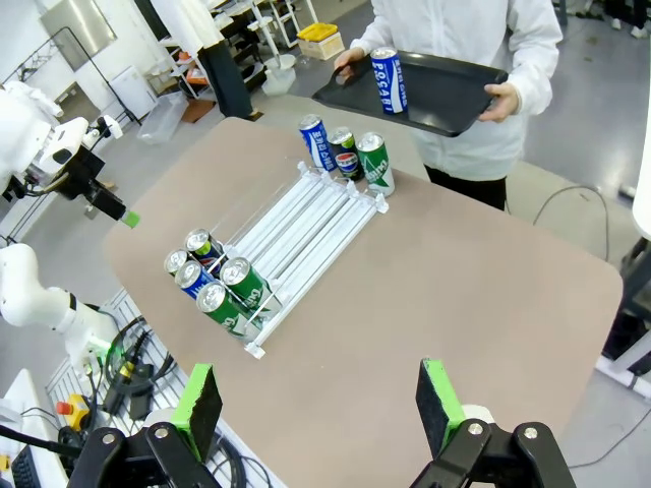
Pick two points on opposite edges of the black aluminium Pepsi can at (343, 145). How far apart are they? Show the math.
Real span ≈ 11.7 cm
Edges: (337, 127), (354, 180)
Span in pixels = √((354 − 337)² + (180 − 127)²) = 56 px
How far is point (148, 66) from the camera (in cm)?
356.8
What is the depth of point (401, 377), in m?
0.53
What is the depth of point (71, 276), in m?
2.49
